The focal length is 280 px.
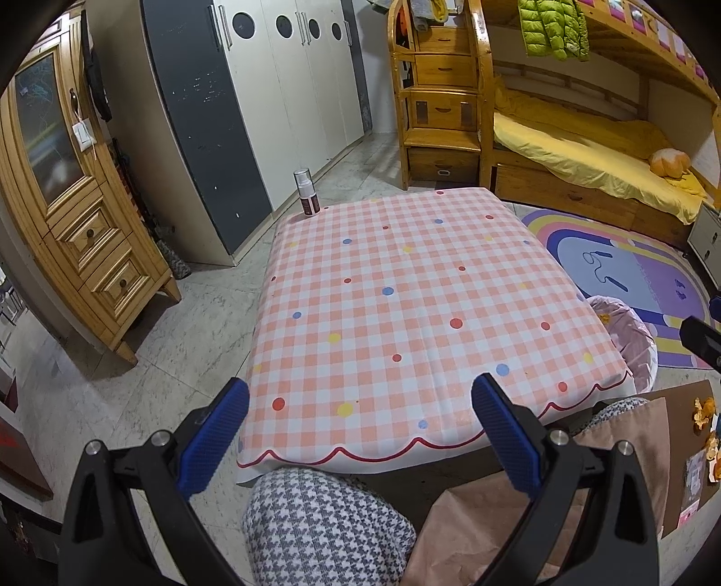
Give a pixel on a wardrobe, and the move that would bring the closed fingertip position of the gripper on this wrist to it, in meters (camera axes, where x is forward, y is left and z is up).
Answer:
(253, 99), offset (0.868, 0.515, 1.025)

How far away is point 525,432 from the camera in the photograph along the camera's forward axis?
0.066m

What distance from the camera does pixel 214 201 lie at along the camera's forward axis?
0.994m

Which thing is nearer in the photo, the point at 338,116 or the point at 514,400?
the point at 514,400

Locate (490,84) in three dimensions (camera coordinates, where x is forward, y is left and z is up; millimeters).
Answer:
(867, -602, 1016)

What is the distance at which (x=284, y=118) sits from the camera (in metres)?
1.256

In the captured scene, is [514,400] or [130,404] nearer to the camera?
[514,400]

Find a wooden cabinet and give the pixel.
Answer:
[77,217]

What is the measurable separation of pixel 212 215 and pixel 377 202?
2.696 feet

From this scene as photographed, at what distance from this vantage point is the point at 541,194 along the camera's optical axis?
1.154 m

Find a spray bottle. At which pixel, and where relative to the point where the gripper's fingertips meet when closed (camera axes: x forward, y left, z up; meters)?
(307, 192), offset (0.369, 0.101, 0.252)

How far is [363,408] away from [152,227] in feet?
4.548

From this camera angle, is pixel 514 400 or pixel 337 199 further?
pixel 337 199

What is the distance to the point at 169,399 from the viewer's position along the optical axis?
30.43 inches

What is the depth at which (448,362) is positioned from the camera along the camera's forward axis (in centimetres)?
27.8

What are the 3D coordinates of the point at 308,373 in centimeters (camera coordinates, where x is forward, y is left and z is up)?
(29.4, 5.6, -7.6)

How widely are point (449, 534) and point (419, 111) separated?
185.9cm

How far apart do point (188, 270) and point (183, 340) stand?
460mm

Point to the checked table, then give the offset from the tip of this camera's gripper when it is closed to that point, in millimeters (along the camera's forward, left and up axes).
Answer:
(406, 293), offset (223, -60, 49)

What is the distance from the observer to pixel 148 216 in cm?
102.7

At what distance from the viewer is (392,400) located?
260 mm
